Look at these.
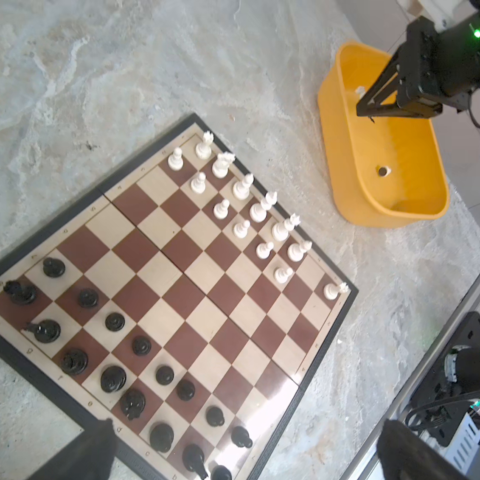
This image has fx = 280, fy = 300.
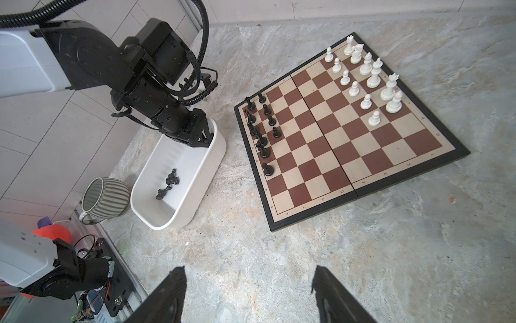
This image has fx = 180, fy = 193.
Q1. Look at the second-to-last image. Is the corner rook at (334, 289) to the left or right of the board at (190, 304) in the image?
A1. Right.

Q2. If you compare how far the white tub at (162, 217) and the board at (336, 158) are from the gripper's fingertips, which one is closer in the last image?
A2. The board.

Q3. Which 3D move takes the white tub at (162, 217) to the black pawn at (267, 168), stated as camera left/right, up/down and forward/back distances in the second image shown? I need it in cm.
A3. 23.6 centimeters right, 10.1 centimeters up, 8.9 centimeters back.

